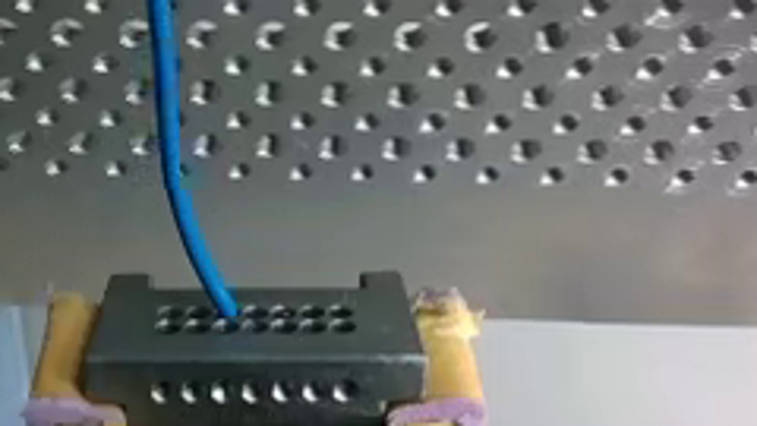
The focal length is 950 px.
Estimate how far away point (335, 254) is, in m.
0.33
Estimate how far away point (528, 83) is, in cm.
28.2
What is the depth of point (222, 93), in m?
0.29
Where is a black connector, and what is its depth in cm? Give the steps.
Pixel: (253, 361)
Endpoints: (86, 353), (421, 353)
Span in pixels = 421 − 86 = 335 px
Physical span ≈ 3.9 cm
Depth = focal length × physical span / span in pixels = 950 × 3.9 / 335 = 11.1 cm
